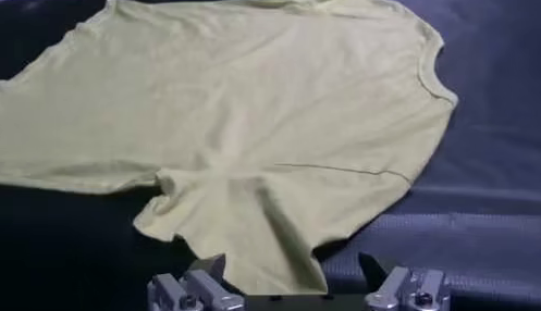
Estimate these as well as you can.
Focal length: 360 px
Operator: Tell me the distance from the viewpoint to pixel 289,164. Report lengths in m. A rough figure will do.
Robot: 0.33
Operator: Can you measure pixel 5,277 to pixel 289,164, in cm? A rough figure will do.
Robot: 25
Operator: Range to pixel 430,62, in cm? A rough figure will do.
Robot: 43
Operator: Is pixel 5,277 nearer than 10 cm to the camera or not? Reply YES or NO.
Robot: NO.
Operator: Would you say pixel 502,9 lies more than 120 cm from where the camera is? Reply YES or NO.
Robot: NO.
